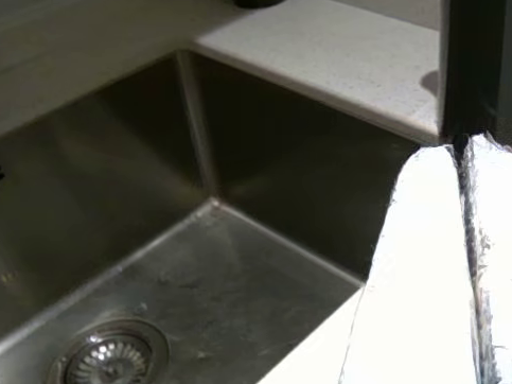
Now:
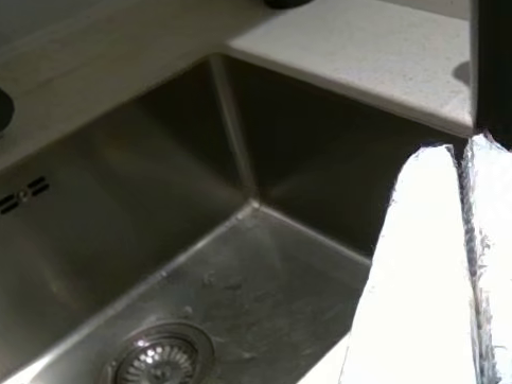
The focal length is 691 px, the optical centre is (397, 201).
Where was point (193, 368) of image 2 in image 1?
[146, 366]
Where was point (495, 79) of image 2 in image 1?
[463, 89]
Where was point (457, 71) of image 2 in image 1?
[425, 80]
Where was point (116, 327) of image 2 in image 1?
[68, 322]
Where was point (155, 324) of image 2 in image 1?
[108, 320]
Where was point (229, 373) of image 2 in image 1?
[183, 372]
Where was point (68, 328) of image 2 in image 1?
[17, 322]
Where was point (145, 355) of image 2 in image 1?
[97, 352]
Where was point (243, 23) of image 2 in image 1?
[211, 21]
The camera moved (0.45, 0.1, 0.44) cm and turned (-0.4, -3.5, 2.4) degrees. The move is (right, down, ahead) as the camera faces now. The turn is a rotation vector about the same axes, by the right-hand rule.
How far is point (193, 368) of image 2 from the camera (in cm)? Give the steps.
In image 1: (146, 366)
Lens distortion: small
Without the rotation = (146, 366) rotated by (0.4, 3.5, -2.4) degrees = (200, 367)
Shift in x = 200 - 193 = 7 px, too small to triangulate
Depth by eye ~ 68.5 cm
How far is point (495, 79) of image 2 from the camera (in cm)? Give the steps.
In image 1: (463, 89)
Lens distortion: small
Without the rotation = (463, 89) rotated by (0.4, 3.5, -2.4) degrees = (501, 80)
Shift in x = 501 - 495 = 6 px, too small to triangulate
Depth by eye ~ 51.7 cm
